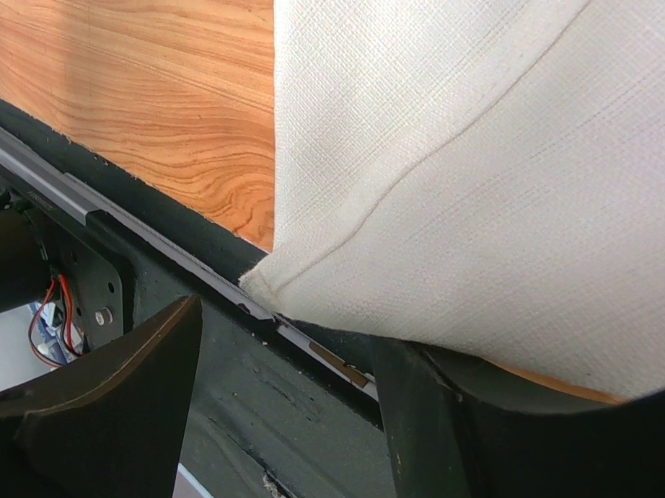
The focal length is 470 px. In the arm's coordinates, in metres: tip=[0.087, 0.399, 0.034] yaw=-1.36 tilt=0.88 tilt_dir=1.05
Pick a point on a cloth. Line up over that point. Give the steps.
Cloth: at (515, 224)
Going straight down, the gripper lands at: (325, 291)
Offset right in the image ≈ 0.060 m
Offset up in the image ≈ 0.035 m
Image right, in the arm's axes = (cos(yaw), sin(yaw)) = (cos(-1.36), sin(-1.36)) = (0.209, -0.978)
Image up, in the arm's axes = (-sin(yaw), cos(yaw)) = (0.978, 0.209)
Move = offset right · image right + offset up · image up = 0.060 · (0.209, -0.978) + 0.035 · (0.978, 0.209) = (0.047, -0.051) m
Goal = tip + move = (0.087, 0.399) + (0.047, -0.051) = (0.134, 0.348) m
Length of the move = √(0.047² + (-0.051)²) = 0.069 m
Lined up to begin with (within 0.02 m)? 0.069 ≥ 0.02, so no
